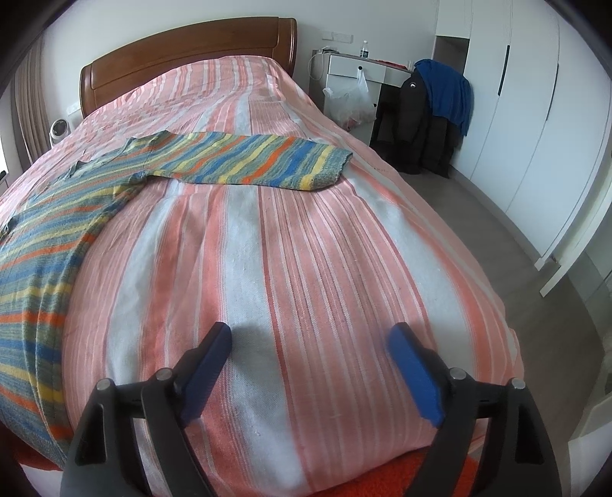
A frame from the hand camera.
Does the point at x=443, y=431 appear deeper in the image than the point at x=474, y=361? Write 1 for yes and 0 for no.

0

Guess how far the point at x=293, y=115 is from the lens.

Somewhere near 43.5 centimeters.

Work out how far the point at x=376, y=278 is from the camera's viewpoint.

Approximately 13.4 centimeters.

